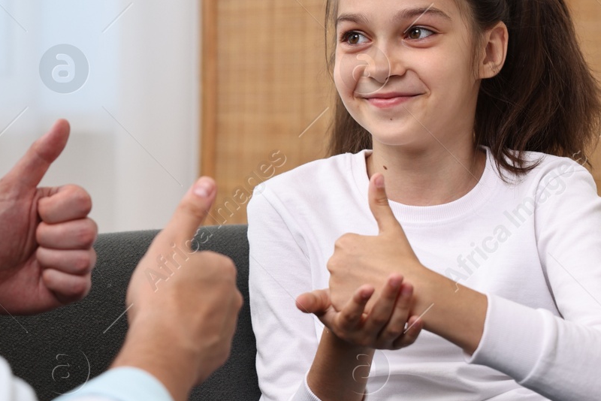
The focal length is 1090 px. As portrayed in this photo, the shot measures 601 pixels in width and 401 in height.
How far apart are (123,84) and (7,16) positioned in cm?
35

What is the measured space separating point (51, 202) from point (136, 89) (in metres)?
1.73

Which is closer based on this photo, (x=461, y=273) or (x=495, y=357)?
(x=495, y=357)

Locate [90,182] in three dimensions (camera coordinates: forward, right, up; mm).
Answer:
(2645, -514, 43)

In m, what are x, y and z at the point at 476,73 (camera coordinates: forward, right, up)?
(1.44, 0.23, 0.16)

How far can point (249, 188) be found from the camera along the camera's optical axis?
2706 mm

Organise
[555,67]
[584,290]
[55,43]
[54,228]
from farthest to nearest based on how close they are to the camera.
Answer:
[55,43] > [555,67] > [584,290] > [54,228]

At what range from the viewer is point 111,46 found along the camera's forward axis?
105 inches

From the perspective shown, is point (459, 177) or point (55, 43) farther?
point (55, 43)

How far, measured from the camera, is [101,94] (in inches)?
104

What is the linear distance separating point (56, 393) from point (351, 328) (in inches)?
13.5

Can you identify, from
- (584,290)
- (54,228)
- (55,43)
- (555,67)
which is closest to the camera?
(54,228)

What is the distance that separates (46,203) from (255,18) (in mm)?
1758

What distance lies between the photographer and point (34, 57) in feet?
8.15

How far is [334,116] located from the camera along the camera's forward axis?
5.37ft

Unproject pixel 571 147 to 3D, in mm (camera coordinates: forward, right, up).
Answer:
(1556, 376, 73)

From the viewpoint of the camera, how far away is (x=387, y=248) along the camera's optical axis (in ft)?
3.59

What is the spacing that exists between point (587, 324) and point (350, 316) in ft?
0.98

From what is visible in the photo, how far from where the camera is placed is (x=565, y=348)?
1121 millimetres

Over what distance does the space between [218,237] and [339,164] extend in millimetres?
197

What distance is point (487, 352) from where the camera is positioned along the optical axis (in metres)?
1.10

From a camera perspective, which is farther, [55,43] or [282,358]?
[55,43]

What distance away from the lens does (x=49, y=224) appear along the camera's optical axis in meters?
1.00
